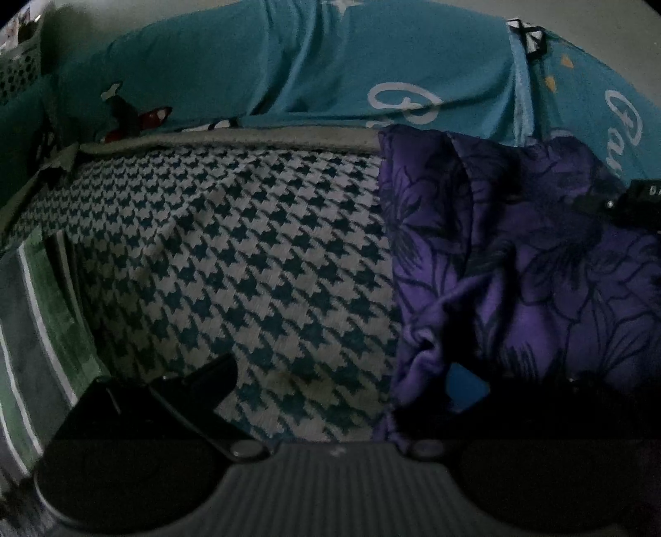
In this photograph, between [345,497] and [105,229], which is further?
[105,229]

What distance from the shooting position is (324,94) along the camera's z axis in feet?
0.928

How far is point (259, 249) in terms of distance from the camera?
8.16 inches

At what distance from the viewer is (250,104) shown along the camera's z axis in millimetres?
295

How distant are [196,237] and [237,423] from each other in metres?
0.141

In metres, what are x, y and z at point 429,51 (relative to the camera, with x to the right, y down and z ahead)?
(0.093, -0.238, 0.237)

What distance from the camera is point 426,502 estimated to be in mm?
43

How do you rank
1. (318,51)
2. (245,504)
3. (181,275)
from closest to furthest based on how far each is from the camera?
(245,504)
(181,275)
(318,51)

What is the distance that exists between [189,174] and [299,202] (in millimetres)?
124

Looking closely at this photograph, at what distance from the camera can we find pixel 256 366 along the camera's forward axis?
0.160 m

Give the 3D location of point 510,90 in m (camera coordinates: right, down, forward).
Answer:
(0.178, -0.201, 0.235)

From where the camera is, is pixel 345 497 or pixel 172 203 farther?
pixel 172 203

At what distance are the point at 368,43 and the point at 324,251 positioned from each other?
0.230 meters

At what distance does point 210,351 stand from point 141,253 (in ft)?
0.348

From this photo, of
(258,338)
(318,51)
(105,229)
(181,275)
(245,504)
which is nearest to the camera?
(245,504)

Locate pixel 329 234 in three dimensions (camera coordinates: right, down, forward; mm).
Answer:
(-6, -35, 215)

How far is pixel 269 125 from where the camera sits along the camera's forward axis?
0.293m

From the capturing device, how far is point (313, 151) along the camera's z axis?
28.6 centimetres

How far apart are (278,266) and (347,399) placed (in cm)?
9.5

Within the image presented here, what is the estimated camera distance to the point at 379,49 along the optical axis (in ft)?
0.805

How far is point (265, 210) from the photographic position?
0.754 feet

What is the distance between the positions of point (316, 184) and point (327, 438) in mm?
193

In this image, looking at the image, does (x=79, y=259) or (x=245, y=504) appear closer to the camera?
(x=245, y=504)
